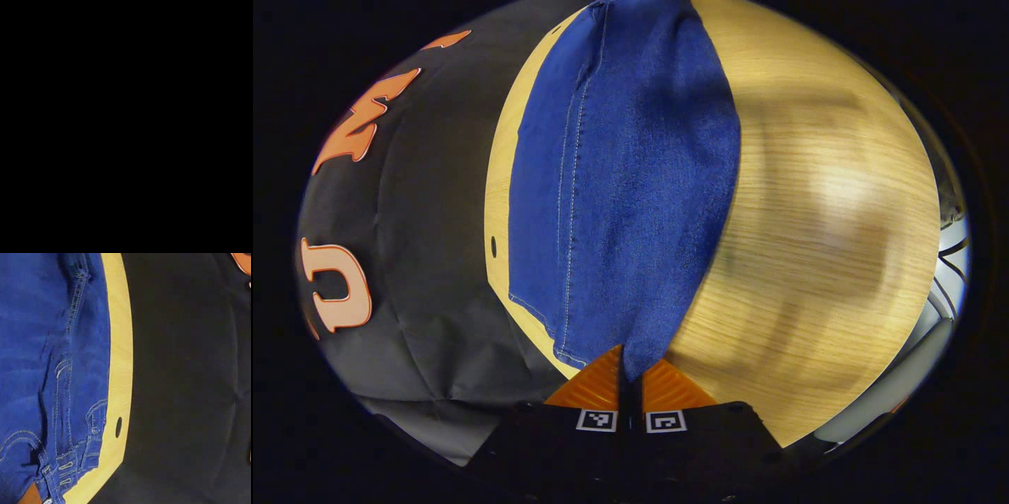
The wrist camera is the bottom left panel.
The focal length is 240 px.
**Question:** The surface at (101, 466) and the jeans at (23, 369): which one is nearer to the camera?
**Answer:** Looks like the jeans at (23, 369).

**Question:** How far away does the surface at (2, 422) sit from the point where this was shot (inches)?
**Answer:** That's 5.6 in.

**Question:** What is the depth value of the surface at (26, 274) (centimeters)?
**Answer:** Depth: 18.0 cm.

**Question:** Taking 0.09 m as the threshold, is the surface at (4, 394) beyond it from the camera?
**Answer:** Yes

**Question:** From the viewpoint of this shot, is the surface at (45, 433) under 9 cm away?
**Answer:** No

